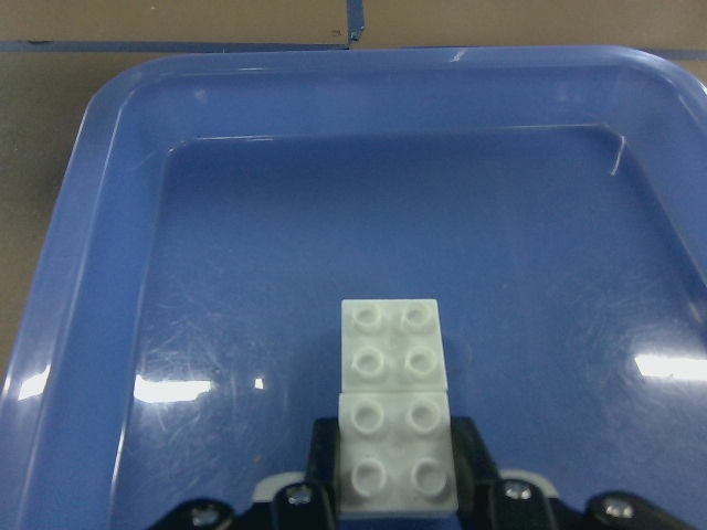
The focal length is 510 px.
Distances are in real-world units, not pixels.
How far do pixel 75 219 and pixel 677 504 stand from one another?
21.6cm

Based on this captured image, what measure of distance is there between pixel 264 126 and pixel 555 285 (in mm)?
146

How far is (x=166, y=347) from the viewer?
18.1 cm

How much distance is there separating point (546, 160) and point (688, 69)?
0.418ft

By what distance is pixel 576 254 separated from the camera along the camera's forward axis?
21.0 centimetres

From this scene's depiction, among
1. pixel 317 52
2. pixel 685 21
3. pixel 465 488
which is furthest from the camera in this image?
pixel 685 21

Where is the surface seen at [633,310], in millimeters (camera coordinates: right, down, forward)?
(105, 19, 195)

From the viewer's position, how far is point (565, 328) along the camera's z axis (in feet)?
0.62

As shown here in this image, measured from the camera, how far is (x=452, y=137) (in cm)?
24.8

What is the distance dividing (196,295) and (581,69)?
0.20m

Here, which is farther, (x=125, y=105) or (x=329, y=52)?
(x=329, y=52)

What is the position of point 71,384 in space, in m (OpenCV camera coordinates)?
(-0.086, 0.037, 0.152)

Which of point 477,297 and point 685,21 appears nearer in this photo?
point 477,297

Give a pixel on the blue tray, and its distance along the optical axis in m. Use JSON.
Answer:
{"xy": [109, 221], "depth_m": 0.187}

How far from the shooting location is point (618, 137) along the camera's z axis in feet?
0.82

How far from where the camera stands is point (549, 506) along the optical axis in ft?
0.35

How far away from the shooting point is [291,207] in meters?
0.22

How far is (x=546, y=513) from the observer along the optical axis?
0.10 m
